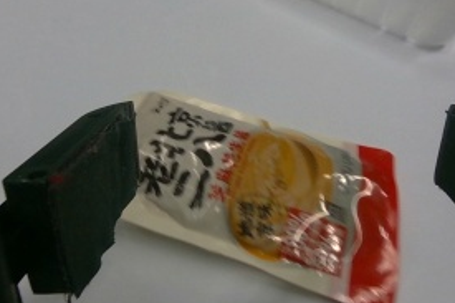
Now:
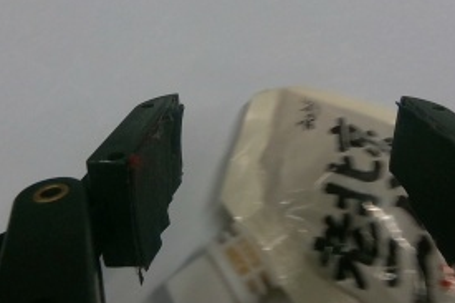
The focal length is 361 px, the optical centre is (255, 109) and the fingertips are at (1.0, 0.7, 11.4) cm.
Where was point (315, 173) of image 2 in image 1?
[148, 134]
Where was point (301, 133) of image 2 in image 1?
[151, 114]
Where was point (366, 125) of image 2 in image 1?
[196, 111]
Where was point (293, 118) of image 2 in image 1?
[150, 106]
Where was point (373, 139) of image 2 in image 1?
[197, 120]
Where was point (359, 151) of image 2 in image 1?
[182, 124]
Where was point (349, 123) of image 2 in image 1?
[184, 110]
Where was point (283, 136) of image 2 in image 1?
[138, 116]
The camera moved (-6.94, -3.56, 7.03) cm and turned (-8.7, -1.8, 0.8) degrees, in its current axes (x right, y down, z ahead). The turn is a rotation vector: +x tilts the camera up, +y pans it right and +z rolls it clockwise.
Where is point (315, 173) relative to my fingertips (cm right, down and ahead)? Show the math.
In image 1: (148, 134)
Lens distortion: small
With the camera's turn undone = (148, 134) rotated by (8.7, 1.8, -0.8) degrees = (160, 80)
Shift in x = 160 − 315 = -155 px
Pixels from centre = 160 − 255 = -95 px
Depth = (focal length × move right − pixels from centre × move ahead) / shift = (361 × (-6.94) − (-95) × 7.03) / (-155) = (-2505.34 − (-667.85)) / (-155) = -1837.49 / (-155) = 11.9 cm
Right of the camera = (x − centre x) × depth / focal length = (315 − 255) × 11.9 / 361 = 2.0 cm
Down from the camera = (y − centre y) × depth / focal length = (173 − 109) × 11.9 / 361 = 2.1 cm
From the fingertips = (right, down, depth) − fingertips = (2.0, 2.1, 11.9) − (1.0, 0.7, 11.4) = (1.0, 1.4, 0.5) cm
Would the fingertips close on that exact spot? maybe
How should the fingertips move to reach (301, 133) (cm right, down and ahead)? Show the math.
In image 1: (151, 114)
Lens distortion: small
With the camera's turn undone = (151, 114) rotated by (8.7, 1.8, -0.8) degrees = (162, 60)
Shift in x = 162 − 301 = -139 px
Pixels from centre = 162 − 255 = -93 px
Depth = (focal length × move right − pixels from centre × move ahead) / shift = (361 × (-6.94) − (-93) × 7.03) / (-139) = (-2505.34 − (-653.79)) / (-139) = -1851.55 / (-139) = 13.3 cm
Right of the camera = (x − centre x) × depth / focal length = (301 − 255) × 13.3 / 361 = 1.7 cm
Down from the camera = (y − centre y) × depth / focal length = (133 − 109) × 13.3 / 361 = 0.9 cm
From the fingertips = (right, down, depth) − fingertips = (1.7, 0.9, 13.3) − (1.0, 0.7, 11.4) = (0.7, 0.2, 1.9) cm
Would the fingertips close on that exact spot? no
